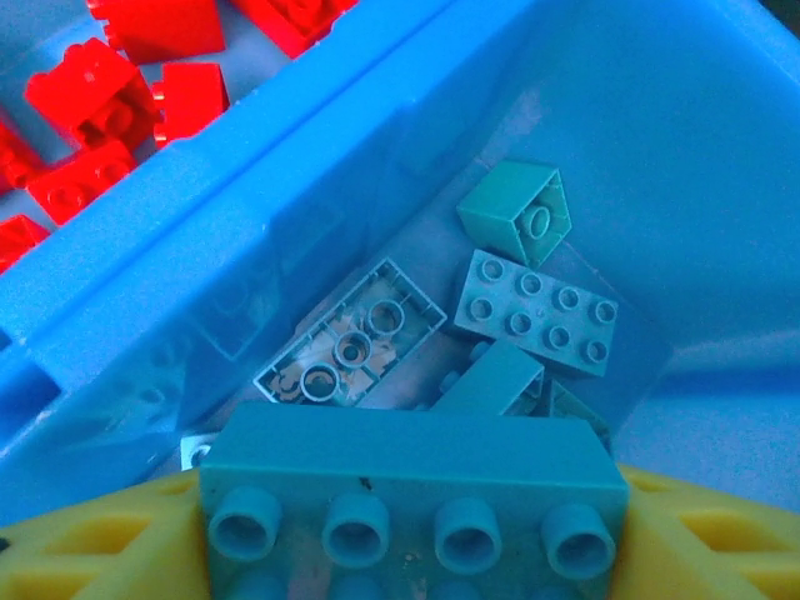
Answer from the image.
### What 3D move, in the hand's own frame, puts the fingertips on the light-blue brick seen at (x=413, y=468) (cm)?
0.0 cm right / 1.9 cm up / 1.5 cm back

